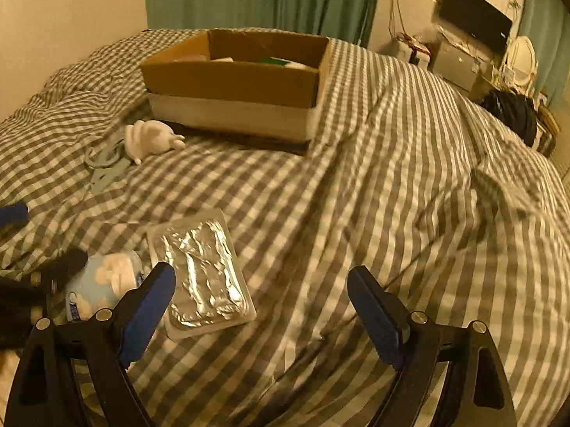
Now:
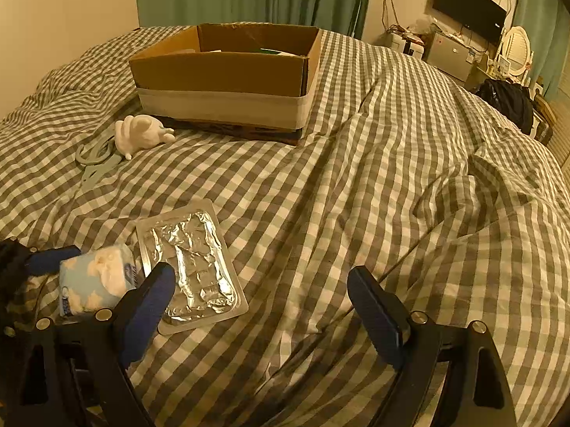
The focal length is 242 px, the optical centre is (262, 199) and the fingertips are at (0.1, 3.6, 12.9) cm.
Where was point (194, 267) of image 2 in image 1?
[204, 274]
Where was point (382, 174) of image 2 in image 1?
[387, 186]
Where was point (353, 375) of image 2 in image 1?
[354, 378]
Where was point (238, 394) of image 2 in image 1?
[245, 398]
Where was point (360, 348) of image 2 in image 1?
[361, 353]
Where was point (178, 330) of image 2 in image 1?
[187, 335]
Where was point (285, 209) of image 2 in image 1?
[293, 220]
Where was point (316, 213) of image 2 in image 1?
[323, 225]
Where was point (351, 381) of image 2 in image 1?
[352, 383]
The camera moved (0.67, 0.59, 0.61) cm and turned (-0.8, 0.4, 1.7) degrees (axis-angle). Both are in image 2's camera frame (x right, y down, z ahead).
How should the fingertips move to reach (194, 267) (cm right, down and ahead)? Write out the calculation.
Match in image 1: (204, 274)
Lens distortion: small
Corrected for the turn = (204, 274) rotated by (0.8, -0.4, -1.7) degrees = (205, 272)
Parallax in x = 205 - 194 = 11 px
Pixels from centre = 205 - 262 = -57 px
Depth = (focal length × move right - pixels from centre × move ahead) / parallax = (242 × 0.67 - (-57) × 0.61) / 11 = (162.14 - (-34.77)) / 11 = 196.91 / 11 = 17.9 cm
Right of the camera ≈ -5.3 cm
Down from the camera ≈ 5.3 cm
From the fingertips = (right, down, depth) - fingertips = (-5.3, 5.3, 17.9) - (0.1, 3.6, 12.9) = (-5.4, 1.7, 5.0) cm
Would closing now pinch that exact spot? no
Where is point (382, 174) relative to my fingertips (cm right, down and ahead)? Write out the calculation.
Match in image 1: (387, 186)
Lens distortion: too large to triangulate
Estimated depth ≈ 22.9 cm
Right of the camera ≈ 12.6 cm
Down from the camera ≈ -2.7 cm
From the fingertips = (right, down, depth) - fingertips = (12.6, -2.7, 22.9) - (0.1, 3.6, 12.9) = (12.5, -6.3, 10.0) cm
Would closing now pinch that exact spot? no
